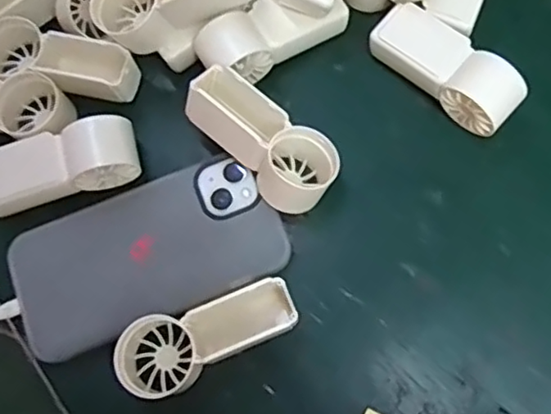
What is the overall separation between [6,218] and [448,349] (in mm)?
263

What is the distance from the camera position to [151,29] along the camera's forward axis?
357 mm

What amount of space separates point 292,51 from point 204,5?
0.199 feet

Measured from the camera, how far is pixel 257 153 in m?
0.354

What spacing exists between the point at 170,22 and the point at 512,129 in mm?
212

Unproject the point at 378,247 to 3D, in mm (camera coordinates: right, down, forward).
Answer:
(59, 23, 356)

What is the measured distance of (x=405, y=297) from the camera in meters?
0.348

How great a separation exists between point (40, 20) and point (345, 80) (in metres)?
0.198

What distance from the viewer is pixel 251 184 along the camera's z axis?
0.366 meters

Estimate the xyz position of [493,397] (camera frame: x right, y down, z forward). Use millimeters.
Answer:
(116, 100, 334)

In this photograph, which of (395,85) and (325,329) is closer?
(325,329)

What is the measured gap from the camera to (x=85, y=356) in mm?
354

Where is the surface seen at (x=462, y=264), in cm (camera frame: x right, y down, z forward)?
(10.5, 3.2, 35.1)

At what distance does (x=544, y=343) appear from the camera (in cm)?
33.7

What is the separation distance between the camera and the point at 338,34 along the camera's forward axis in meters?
0.393

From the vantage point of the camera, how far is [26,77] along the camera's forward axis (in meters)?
0.379

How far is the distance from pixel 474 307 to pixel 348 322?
0.070 meters

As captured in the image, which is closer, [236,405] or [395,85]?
[236,405]

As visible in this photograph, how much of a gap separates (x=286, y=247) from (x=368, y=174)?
0.216 feet

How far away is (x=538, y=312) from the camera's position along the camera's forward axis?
1.122ft
